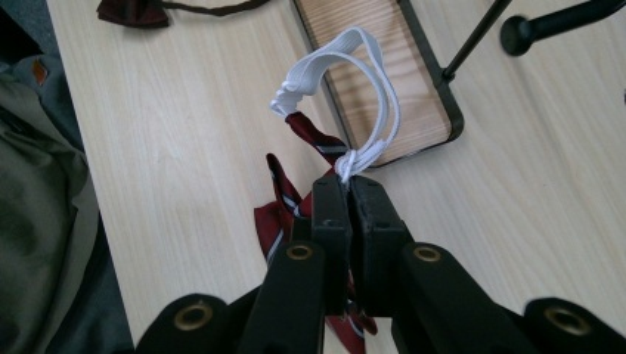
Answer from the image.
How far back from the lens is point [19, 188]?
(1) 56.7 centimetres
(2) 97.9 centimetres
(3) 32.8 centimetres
3
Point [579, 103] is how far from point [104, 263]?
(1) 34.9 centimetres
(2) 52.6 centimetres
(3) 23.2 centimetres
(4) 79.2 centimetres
2
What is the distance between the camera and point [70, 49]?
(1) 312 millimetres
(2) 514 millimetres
1
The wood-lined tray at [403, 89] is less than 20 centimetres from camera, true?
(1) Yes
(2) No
2
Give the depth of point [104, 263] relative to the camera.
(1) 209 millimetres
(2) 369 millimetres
2
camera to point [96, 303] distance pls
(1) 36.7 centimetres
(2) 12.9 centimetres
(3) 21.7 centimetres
1
